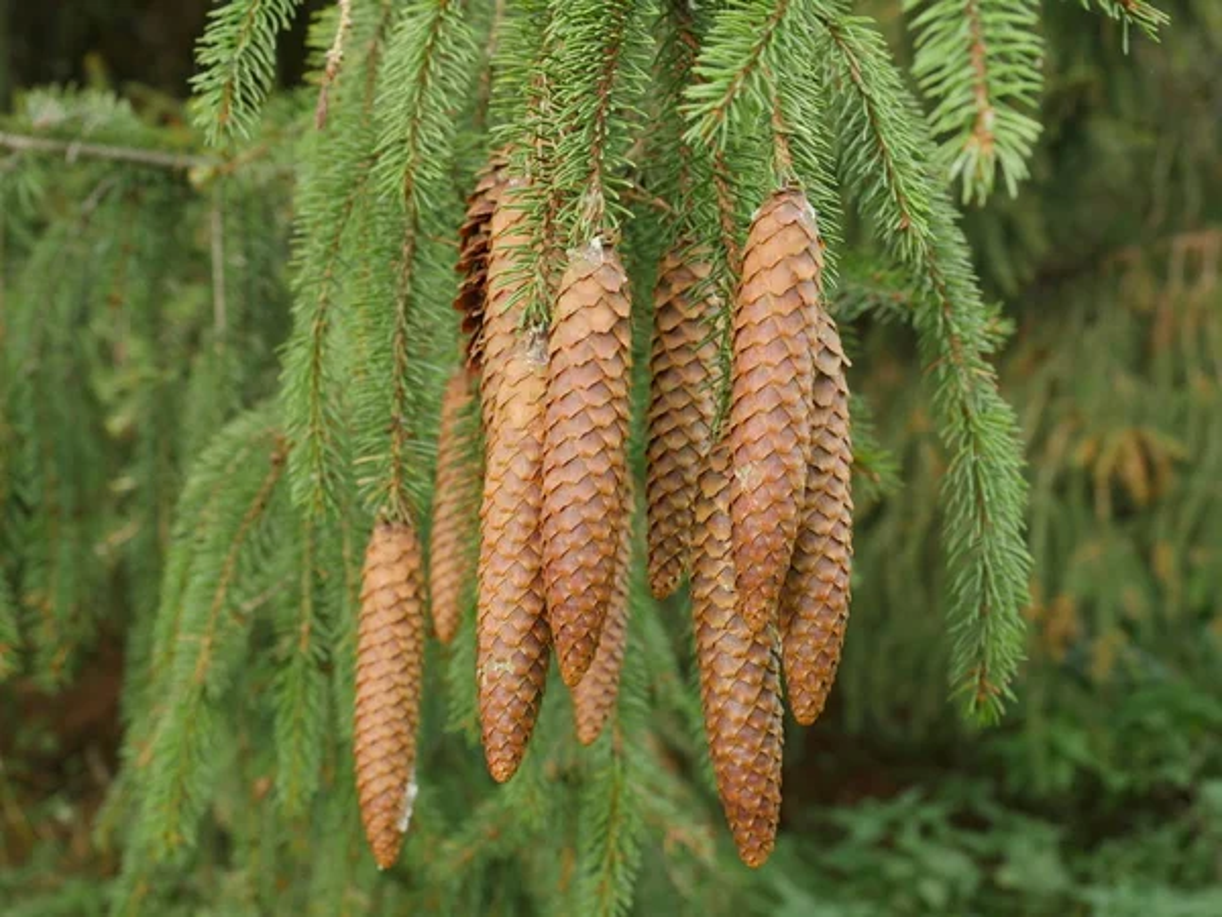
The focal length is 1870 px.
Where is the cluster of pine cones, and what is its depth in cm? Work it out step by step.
Pixel: (581, 508)
Endpoints: (385, 862), (783, 190)
Apparent span = √((783 − 385)² + (862 − 190)²) = 781 px
Physical span ≈ 23.0 cm
Distance from the camera = focal length × physical span / apparent span = 1870 × 23.0 / 781 = 55.1 cm
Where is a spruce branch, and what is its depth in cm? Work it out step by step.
Pixel: (943, 351)
Endpoints: (864, 21), (998, 712)
Apparent span = √((998 − 864)² + (712 − 21)²) = 704 px
Physical span ≈ 25.1 cm
Distance from the camera = focal length × physical span / apparent span = 1870 × 25.1 / 704 = 66.7 cm
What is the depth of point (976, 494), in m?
0.67
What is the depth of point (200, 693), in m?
0.81
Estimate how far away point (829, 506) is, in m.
0.55
